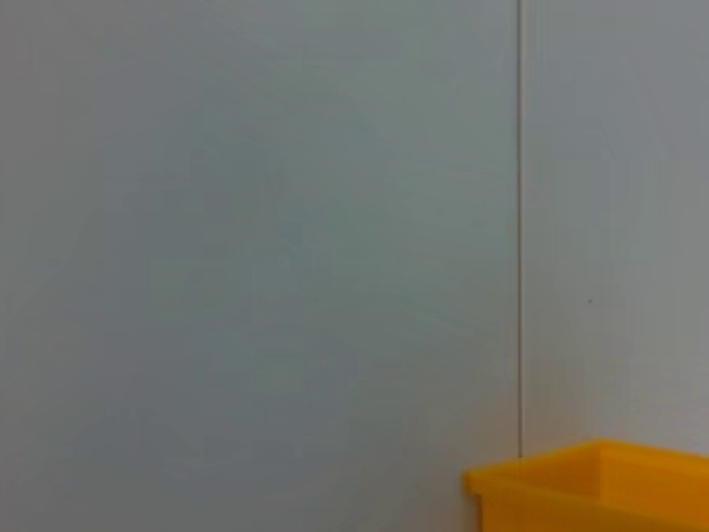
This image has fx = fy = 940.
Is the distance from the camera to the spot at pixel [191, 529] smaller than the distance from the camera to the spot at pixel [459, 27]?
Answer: Yes
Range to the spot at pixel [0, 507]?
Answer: The image puts the spot at pixel [0, 507] at a depth of 34.2 cm.
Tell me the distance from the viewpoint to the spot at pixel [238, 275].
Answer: Along the camera's viewing axis, the spot at pixel [238, 275] is 41.6 cm out.
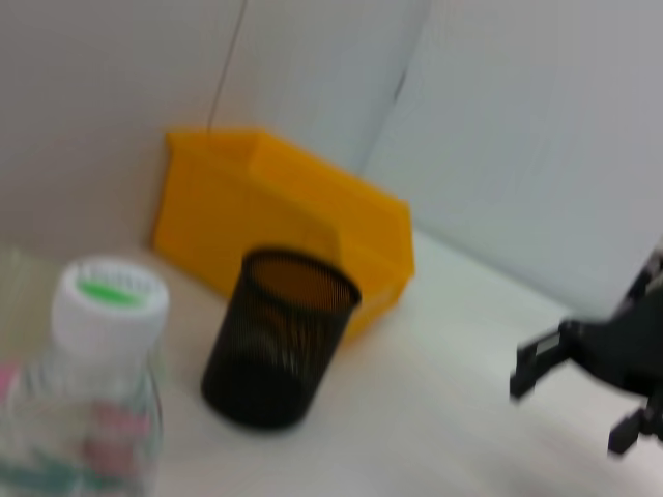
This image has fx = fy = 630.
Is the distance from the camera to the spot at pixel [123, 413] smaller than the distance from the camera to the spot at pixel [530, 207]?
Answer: Yes
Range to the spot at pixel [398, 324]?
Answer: The image puts the spot at pixel [398, 324] at a depth of 64.2 cm.
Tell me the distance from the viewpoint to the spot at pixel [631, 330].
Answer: Along the camera's viewing axis, the spot at pixel [631, 330] is 39.4 cm out.
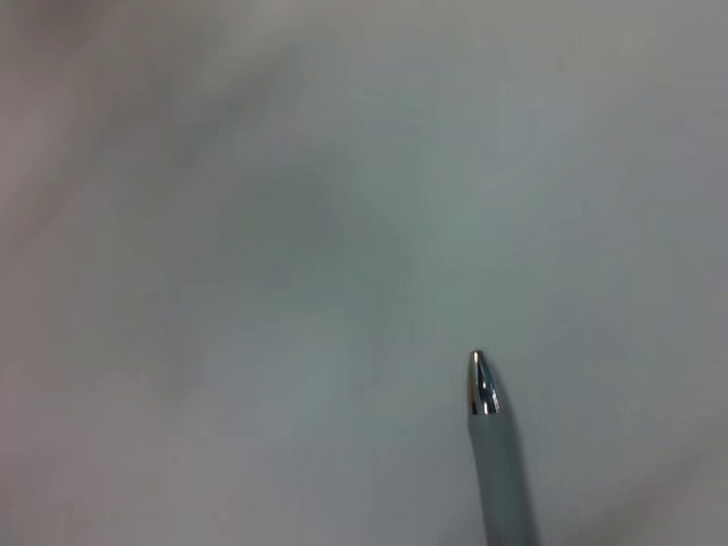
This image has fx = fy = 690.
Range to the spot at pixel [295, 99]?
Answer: The image puts the spot at pixel [295, 99] at a depth of 20.1 cm.
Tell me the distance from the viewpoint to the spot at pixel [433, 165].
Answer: Along the camera's viewing axis, the spot at pixel [433, 165] is 19.4 cm out.
